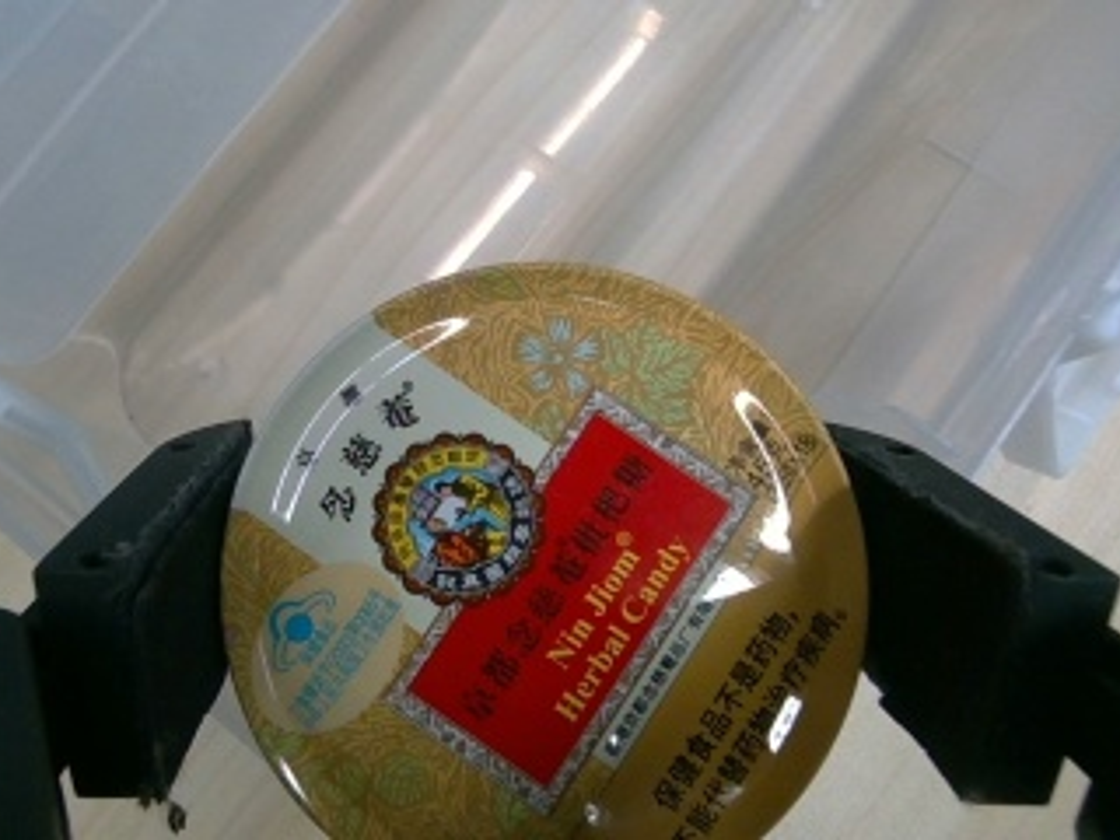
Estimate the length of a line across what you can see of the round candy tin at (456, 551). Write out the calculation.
True size ≈ 6.7 cm
Endpoints: (225, 551), (862, 551)
Apparent size = 862 - 225 = 637 px
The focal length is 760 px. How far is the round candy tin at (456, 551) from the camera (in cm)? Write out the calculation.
Distance from the camera = focal length × true size / apparent size = 760 × 6.7 / 637 = 8.0 cm
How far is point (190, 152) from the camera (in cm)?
24.3
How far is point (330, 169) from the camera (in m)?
0.239
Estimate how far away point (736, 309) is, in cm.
22.3
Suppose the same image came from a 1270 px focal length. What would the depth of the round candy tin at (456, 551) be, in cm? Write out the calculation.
Distance from the camera = focal length × true size / apparent size = 1270 × 6.7 / 637 = 13.4 cm
